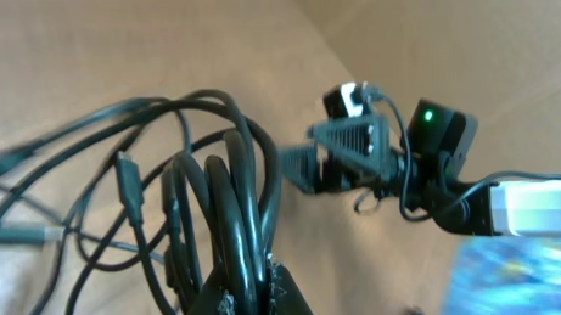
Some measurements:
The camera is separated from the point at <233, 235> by 0.09 meters.
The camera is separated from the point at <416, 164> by 0.49 meters.
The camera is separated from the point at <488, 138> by 0.89 meters.
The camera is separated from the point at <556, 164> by 0.85 meters.
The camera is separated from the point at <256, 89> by 0.68 meters.
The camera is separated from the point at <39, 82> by 0.41 meters.
